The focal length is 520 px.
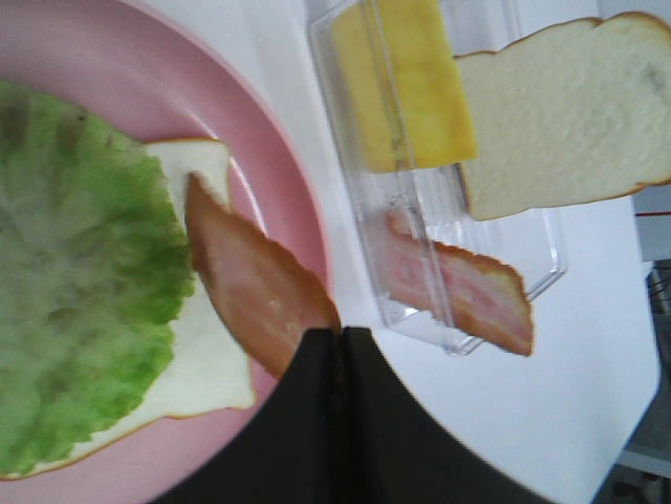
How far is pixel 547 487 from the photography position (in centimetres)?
41.6

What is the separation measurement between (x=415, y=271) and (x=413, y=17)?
0.391 feet

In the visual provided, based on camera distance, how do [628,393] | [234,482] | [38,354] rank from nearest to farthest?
[234,482] → [38,354] → [628,393]

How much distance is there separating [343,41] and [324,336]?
7.31 inches

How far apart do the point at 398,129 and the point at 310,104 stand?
55 mm

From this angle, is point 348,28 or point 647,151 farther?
point 647,151

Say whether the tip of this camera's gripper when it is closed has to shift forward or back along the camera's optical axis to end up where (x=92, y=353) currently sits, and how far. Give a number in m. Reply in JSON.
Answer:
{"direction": "forward", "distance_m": 0.046}

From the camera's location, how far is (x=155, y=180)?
17.9cm

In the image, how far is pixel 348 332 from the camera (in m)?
0.11

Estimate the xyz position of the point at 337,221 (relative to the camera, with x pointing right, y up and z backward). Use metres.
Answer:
(0.002, 0.005, -0.280)

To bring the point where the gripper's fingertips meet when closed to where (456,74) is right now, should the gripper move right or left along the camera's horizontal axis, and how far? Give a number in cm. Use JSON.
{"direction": "right", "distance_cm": 5.1}

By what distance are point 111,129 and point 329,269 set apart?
0.10 meters

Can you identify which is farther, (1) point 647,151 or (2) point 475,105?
(2) point 475,105

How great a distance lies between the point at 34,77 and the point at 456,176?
0.824 feet

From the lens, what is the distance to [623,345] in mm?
535

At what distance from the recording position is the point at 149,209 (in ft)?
0.58

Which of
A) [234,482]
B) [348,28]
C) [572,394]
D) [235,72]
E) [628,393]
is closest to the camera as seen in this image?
[234,482]

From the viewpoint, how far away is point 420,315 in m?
0.27

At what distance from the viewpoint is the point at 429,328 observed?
26.8cm

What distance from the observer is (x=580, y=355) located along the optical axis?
46.9 centimetres

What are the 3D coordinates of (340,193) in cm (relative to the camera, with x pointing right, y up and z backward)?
(0.4, 2.0, -28.3)

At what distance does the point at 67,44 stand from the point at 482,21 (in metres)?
0.26

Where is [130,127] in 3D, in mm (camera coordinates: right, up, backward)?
(-78, 39, -199)

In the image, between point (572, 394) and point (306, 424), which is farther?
point (572, 394)

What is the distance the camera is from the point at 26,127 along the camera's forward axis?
15.9cm

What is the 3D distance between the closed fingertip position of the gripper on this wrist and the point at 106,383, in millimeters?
91

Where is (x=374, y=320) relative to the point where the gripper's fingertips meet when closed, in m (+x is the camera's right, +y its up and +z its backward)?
(0.024, -0.020, -0.175)
